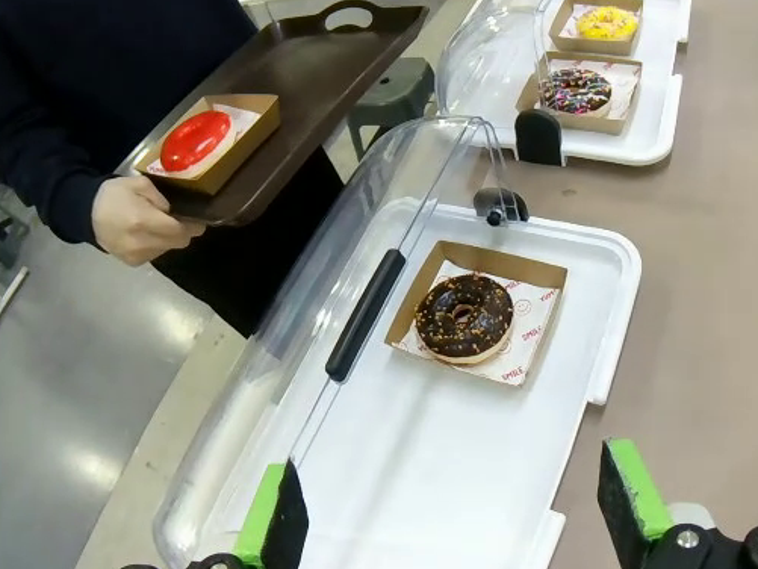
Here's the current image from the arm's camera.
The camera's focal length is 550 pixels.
From the viewpoint of someone looking back toward the camera, is the red donut near [189, 144] on their left or right? right
Going from the bottom of the image toward the top, which do you get to later: the red donut near [189, 144] or the yellow donut near [607, 23]? the yellow donut
If the picture were mirrored horizontally, on which side of the red donut near [189, 144] would the yellow donut near [607, 23] show up, left or right? left
After swapping the chocolate donut near [462, 320] with the yellow donut near [607, 23], is the chocolate donut near [462, 320] on the left or right side of the yellow donut near [607, 23], as seen by the camera? right
